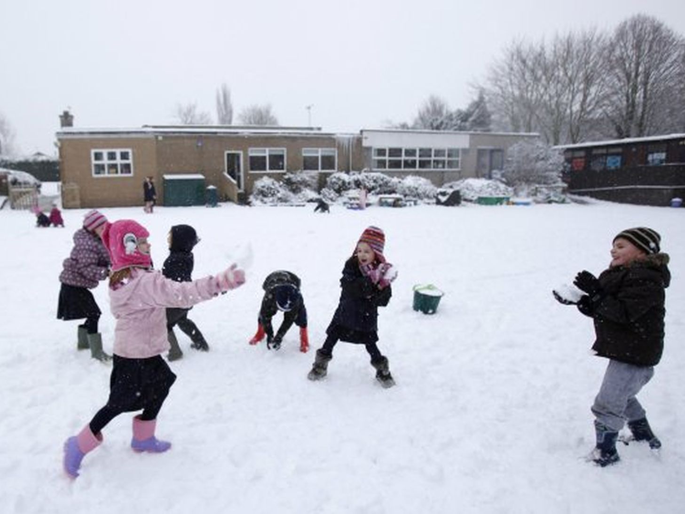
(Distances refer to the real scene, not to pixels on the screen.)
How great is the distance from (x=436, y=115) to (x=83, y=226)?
5640 cm

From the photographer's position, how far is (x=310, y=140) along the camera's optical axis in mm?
25616

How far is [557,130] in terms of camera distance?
1554 inches

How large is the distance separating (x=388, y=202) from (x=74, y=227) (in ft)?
43.5

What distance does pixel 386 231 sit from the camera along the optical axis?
13.4 meters

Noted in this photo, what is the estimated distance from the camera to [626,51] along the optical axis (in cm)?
3533

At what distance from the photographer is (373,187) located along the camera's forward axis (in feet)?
79.4

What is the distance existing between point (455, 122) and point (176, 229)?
45.3 meters

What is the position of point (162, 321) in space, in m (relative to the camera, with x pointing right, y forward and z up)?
(-1.28, 3.19, -0.46)

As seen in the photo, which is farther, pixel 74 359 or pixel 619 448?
pixel 74 359

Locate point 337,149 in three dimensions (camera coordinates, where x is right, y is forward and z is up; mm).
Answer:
(-307, 26295, 6297)

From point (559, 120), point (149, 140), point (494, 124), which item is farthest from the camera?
point (494, 124)

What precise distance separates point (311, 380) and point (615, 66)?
42.0 metres

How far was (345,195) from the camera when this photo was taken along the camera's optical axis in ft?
78.0

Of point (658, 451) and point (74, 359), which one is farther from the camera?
point (74, 359)

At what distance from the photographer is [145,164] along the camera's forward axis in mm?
22140

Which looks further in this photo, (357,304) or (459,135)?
(459,135)

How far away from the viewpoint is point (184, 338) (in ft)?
17.8

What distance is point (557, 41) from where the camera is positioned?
39.2 meters

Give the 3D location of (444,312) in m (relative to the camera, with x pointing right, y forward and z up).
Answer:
(1.50, 6.61, -0.81)

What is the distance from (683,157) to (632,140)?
9.50ft

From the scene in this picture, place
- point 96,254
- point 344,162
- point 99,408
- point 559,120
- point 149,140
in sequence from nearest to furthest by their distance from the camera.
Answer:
1. point 99,408
2. point 96,254
3. point 149,140
4. point 344,162
5. point 559,120

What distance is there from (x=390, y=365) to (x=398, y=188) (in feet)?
65.3
